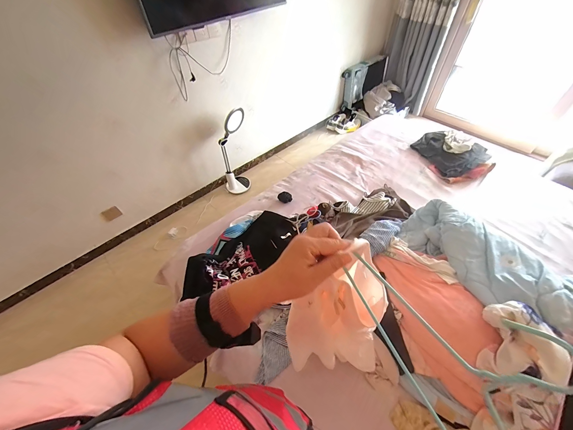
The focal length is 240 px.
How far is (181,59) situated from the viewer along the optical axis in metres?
1.253

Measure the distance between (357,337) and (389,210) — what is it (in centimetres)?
57.2

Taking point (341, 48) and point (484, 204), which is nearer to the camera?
point (484, 204)

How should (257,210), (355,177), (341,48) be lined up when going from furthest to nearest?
(341,48) → (355,177) → (257,210)

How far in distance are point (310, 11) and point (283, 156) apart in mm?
995

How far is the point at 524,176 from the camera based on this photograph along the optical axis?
142.4 cm

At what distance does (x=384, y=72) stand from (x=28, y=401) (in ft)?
9.244

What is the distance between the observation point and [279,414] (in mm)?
386

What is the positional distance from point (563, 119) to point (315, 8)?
1983 mm

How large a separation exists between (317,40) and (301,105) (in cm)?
47.7

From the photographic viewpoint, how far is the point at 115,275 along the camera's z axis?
1.724 m

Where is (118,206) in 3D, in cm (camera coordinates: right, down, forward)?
(-108.2, -5.4, 156.7)

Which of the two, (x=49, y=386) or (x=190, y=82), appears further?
(x=190, y=82)

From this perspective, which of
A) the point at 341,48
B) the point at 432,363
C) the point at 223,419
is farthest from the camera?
the point at 341,48

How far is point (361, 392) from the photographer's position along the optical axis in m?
0.767

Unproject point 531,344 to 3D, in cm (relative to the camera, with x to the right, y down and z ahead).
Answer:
(63.2, 33.5, 62.7)

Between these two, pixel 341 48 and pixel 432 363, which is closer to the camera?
pixel 432 363

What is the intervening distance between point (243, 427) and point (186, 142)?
1.611 meters

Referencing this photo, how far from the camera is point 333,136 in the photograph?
2.259m

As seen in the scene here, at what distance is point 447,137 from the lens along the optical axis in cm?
139.6

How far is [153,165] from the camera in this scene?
4.935 ft

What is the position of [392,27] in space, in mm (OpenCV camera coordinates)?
(885, -1561, 2022)

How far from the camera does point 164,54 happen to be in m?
1.189
